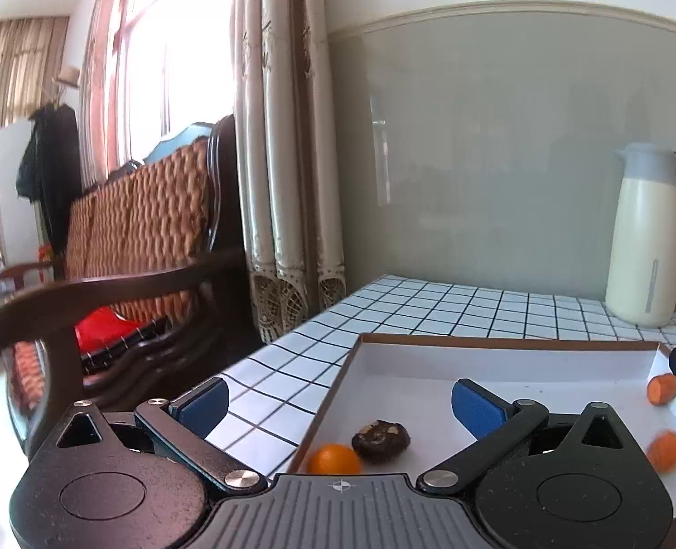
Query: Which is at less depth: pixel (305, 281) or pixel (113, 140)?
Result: pixel (305, 281)
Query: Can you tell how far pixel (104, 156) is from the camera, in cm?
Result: 144.4cm
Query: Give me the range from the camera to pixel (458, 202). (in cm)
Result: 60.2cm
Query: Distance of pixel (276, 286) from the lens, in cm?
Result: 68.2cm
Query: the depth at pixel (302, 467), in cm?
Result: 17.3cm
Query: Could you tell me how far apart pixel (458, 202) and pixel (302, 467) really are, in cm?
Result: 55.4cm
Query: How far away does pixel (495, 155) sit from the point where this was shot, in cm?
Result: 54.3cm
